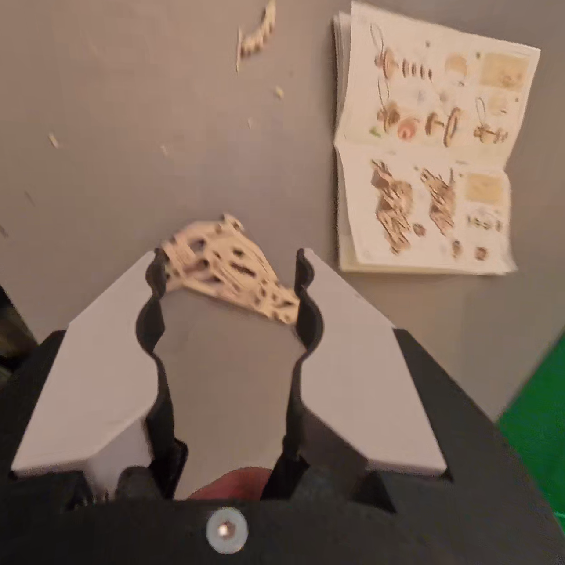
The distance between the lens and the open booklet at x=425, y=147 is 28 cm.
Relative to the camera, pixel x=303, y=49 sits at a depth of 24 cm.
The z-distance from the camera to pixel x=341, y=143 is 25 cm.
Between pixel x=392, y=312 and pixel x=207, y=383, the object deeper in the scene is pixel x=392, y=312.
The depth of pixel x=27, y=260 is 16 cm.
Between pixel x=74, y=277 and pixel x=237, y=222, the one that lies farther from the camera is pixel x=237, y=222.
